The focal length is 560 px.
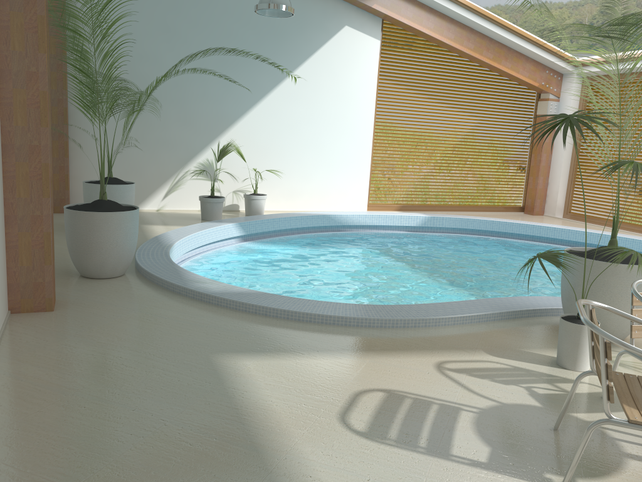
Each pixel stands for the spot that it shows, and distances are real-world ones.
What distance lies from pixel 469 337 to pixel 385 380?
3.74 feet

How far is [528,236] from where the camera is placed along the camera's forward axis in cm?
1045

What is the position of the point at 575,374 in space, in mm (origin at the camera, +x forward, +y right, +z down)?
(3632, 1665, 874)

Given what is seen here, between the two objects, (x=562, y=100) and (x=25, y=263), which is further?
(x=562, y=100)

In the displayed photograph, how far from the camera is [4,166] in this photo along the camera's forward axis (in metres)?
3.89

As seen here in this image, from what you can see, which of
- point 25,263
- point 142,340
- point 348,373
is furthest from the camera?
point 25,263

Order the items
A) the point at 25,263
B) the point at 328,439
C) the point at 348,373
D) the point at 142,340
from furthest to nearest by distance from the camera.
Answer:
the point at 25,263, the point at 142,340, the point at 348,373, the point at 328,439

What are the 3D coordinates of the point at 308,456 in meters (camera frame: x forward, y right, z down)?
(2.51, -0.06, 0.97)

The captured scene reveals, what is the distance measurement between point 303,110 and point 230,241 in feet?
10.4

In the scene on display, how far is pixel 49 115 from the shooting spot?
13.4 ft

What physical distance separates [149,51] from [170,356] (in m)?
6.90

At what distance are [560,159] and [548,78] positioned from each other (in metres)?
1.72

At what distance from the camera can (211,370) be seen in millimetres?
3346

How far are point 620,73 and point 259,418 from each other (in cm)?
1097

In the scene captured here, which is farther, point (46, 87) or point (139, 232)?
point (139, 232)

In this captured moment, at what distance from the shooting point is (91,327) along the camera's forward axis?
12.8 ft

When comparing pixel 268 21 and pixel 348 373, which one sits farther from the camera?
pixel 268 21

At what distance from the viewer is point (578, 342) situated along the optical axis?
3646mm

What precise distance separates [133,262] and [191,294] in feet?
4.67

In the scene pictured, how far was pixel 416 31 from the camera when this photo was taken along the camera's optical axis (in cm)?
1049

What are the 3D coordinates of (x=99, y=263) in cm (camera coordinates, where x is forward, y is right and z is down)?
(504, -200, 20)

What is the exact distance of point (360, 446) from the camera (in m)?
2.62

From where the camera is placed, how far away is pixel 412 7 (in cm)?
1026
